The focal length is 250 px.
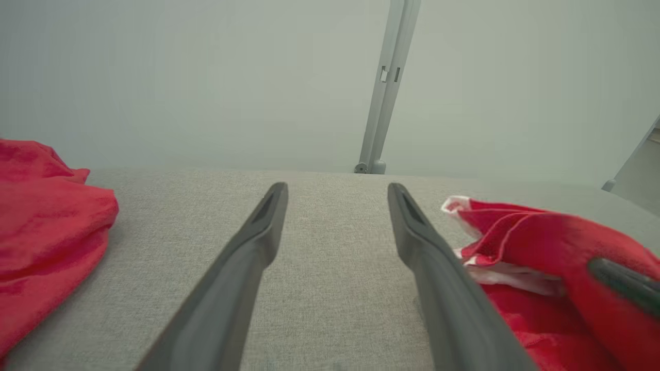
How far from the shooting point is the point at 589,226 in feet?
0.453

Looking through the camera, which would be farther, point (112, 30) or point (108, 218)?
point (112, 30)

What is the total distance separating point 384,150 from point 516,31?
0.431m

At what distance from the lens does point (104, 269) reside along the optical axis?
0.201 meters

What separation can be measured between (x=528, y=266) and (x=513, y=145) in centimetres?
76.4

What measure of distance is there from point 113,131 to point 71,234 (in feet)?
1.763

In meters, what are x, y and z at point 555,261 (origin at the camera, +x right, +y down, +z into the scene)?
(0.141, 0.053, 0.153)

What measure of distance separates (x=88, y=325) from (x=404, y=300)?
23.3 cm

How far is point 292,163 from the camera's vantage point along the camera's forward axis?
692 mm

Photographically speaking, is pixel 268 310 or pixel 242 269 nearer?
pixel 242 269

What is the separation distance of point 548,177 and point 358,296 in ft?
3.265

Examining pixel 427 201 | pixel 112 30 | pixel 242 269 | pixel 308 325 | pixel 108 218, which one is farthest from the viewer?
pixel 112 30

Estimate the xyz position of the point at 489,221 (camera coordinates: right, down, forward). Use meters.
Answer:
(0.113, 0.031, 0.177)

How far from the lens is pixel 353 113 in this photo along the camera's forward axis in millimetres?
645

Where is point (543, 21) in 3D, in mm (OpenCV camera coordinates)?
(526, -386, 594)

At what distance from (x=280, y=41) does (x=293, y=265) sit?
0.492 m

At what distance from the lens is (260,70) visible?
56.3cm

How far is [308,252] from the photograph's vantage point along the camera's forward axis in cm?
24.1

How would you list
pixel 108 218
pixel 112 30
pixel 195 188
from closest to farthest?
pixel 108 218, pixel 195 188, pixel 112 30

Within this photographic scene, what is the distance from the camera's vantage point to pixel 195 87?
0.562 metres

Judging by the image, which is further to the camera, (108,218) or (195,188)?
(195,188)

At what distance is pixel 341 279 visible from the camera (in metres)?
0.220

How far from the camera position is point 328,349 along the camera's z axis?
6.78 inches
